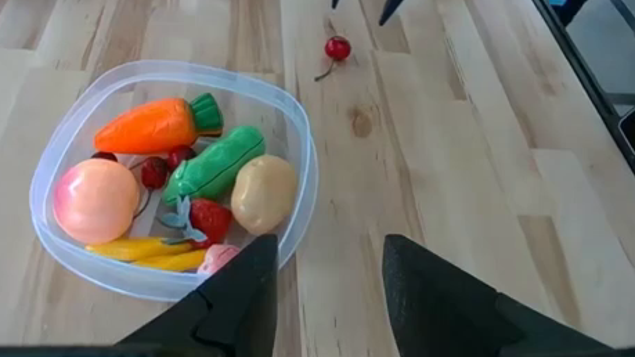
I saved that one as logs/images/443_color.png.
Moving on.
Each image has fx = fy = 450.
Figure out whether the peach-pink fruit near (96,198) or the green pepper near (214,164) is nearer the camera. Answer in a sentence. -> The peach-pink fruit is nearer the lens.
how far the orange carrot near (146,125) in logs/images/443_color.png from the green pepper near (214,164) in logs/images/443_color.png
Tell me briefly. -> Estimated: 0.056 m.
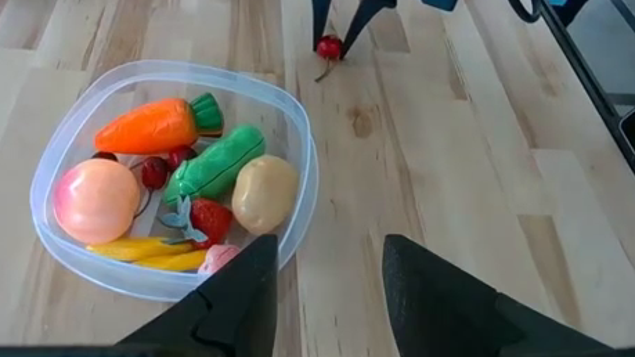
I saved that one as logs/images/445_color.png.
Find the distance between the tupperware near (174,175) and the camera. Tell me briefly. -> 0.313 m from the camera.
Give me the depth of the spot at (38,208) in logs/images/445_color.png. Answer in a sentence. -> I'd say 0.302 m.
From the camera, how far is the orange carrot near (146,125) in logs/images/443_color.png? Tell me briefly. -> 0.313 m or so.
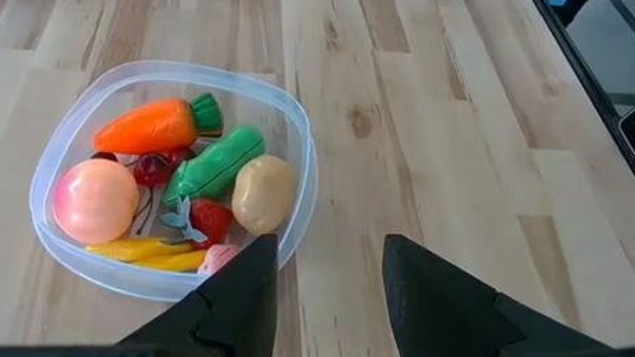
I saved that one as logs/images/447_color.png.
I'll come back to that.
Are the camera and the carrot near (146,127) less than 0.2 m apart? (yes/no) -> no
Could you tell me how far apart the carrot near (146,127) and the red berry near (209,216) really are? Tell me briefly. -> Around 0.080 m, point to point.
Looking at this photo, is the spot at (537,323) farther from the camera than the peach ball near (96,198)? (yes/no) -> no
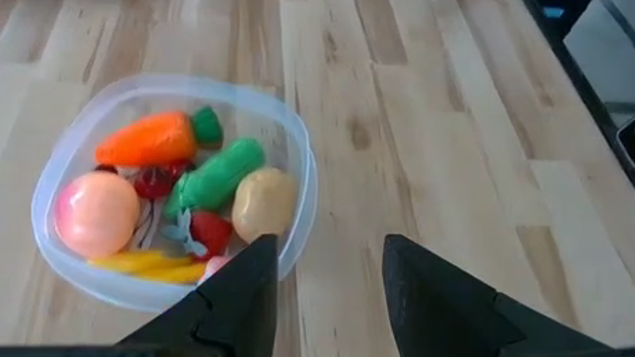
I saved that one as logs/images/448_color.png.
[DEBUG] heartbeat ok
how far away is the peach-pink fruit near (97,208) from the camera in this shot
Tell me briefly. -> Around 0.274 m.
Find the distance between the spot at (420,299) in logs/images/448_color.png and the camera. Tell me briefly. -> Close to 0.084 m.
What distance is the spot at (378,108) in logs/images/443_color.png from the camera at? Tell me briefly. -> Somewhere near 0.419 m.
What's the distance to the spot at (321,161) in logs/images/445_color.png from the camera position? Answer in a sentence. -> Its depth is about 0.372 m.
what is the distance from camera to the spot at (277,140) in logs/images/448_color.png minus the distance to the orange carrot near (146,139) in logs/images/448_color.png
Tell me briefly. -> 0.068 m behind.
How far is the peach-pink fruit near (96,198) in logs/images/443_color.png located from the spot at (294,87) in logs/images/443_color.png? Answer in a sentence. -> It comes to 0.209 m.
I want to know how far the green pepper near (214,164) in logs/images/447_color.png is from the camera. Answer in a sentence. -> It's about 0.314 m away.
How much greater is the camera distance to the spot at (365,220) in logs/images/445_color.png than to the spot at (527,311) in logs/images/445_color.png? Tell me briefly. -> Close to 0.277 m.
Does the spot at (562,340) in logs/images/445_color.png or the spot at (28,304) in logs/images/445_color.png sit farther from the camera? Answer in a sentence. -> That's the spot at (28,304) in logs/images/445_color.png.
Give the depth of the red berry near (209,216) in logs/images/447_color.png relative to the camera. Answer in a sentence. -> It's about 0.296 m away.
